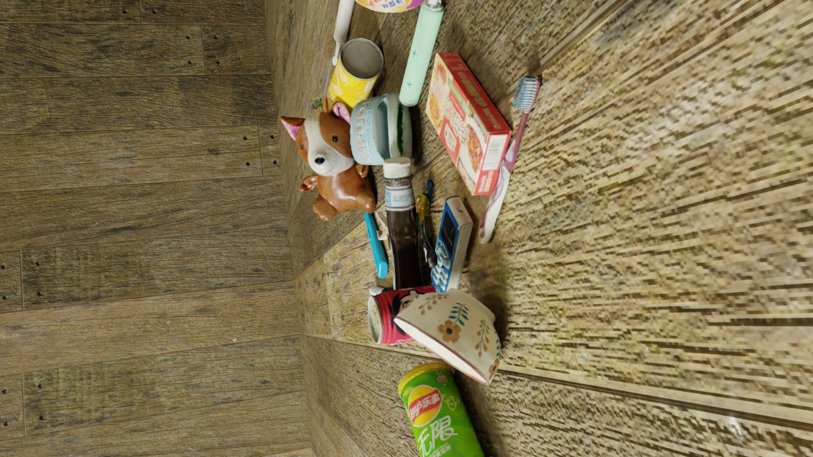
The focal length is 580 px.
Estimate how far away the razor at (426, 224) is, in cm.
69.5
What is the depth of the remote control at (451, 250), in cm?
66.0
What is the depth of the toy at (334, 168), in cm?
100.3
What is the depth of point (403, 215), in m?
0.742
